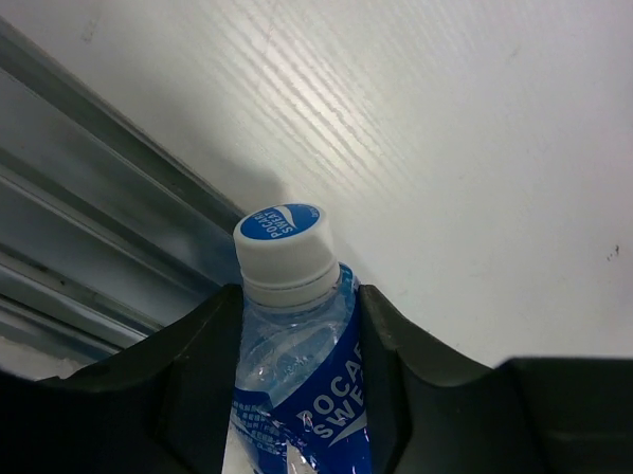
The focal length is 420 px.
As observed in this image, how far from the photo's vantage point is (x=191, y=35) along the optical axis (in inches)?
4.58

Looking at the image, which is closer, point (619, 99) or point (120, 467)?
point (120, 467)

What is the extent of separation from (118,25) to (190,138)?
0.112 ft

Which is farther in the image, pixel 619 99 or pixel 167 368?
pixel 619 99

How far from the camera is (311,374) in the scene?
0.12 metres

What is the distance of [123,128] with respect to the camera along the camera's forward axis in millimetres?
121

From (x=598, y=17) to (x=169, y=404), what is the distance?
199 mm

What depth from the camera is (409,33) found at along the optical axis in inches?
5.43

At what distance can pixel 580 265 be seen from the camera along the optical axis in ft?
0.76

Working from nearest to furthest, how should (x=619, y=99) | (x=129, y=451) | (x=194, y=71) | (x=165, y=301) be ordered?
(x=129, y=451) < (x=194, y=71) < (x=165, y=301) < (x=619, y=99)

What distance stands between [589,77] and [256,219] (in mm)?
153

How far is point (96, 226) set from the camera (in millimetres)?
130

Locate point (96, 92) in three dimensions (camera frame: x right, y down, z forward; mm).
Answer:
(-61, -40, 114)

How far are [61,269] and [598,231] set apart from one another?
9.99 inches

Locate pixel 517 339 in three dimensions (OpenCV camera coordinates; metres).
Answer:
(0.119, 0.061, 0.243)

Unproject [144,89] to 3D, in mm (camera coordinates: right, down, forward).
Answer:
(-49, -42, 118)

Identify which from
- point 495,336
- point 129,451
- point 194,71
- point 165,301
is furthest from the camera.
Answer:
point 495,336

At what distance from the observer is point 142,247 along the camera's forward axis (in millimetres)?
138

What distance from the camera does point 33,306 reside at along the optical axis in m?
0.13

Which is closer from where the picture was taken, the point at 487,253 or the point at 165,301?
the point at 165,301

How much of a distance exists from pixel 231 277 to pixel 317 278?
47 mm

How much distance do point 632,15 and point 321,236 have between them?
6.26 inches

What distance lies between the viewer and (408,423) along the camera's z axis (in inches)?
2.55
